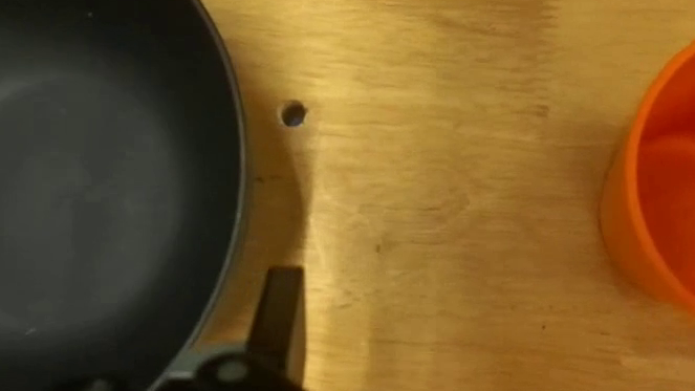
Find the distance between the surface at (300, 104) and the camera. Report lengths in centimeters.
Its depth is about 28.1 cm.

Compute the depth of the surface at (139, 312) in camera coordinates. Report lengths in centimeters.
Its depth is about 27.1 cm.

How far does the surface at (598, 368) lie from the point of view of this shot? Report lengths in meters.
It's roughly 0.257 m from the lens.

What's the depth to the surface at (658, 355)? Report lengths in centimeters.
I'd estimate 25.5 cm.

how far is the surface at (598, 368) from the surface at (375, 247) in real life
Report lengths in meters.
About 0.086 m.

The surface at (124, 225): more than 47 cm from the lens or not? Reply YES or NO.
NO

